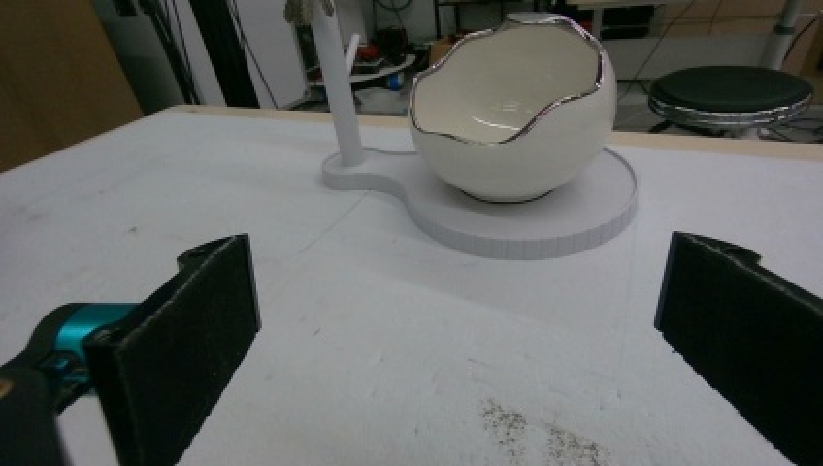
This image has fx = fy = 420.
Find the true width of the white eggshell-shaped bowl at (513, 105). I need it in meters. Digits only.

0.122

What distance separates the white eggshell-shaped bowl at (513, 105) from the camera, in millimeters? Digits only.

312

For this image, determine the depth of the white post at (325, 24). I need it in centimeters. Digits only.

30.1

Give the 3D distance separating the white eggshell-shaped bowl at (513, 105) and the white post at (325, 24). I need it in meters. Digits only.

0.149

